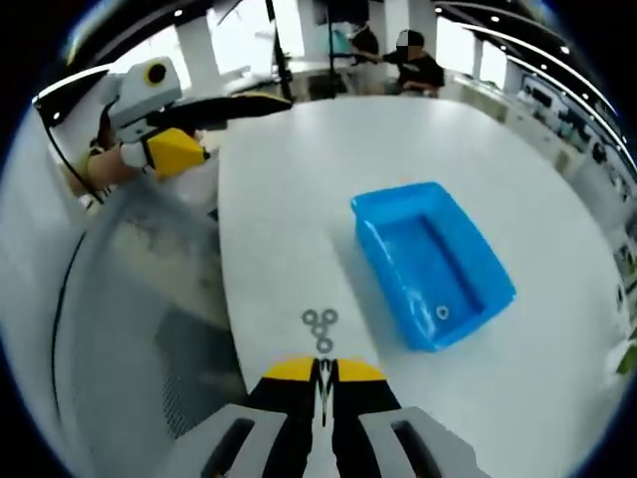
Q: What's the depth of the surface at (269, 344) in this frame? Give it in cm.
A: Roughly 19.1 centimeters.
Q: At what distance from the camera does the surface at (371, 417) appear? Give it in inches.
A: Roughly 2.0 inches.
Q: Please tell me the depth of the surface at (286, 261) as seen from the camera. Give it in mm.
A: Roughly 242 millimeters.
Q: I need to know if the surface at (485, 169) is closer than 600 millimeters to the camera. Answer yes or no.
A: Yes.
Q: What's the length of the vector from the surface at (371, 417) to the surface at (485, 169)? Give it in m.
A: Roughly 0.512 meters.
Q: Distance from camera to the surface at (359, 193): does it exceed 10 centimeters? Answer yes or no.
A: Yes.
